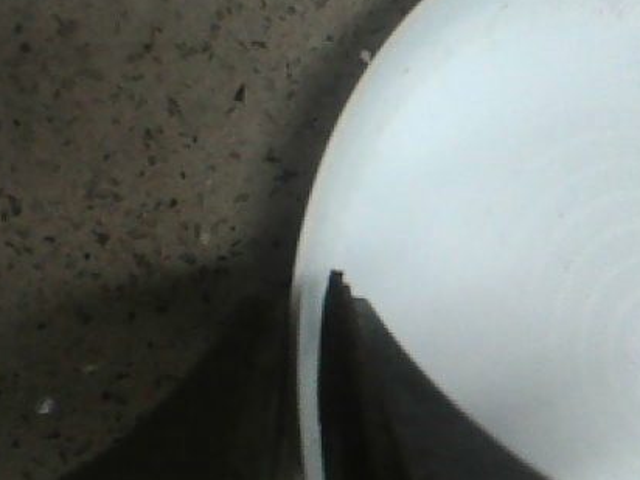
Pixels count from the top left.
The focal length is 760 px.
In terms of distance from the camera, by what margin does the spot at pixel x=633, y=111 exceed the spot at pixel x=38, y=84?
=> Close to 0.045m.
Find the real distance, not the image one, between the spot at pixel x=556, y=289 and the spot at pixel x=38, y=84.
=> It's about 0.113m.
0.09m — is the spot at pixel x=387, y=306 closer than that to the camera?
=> No.
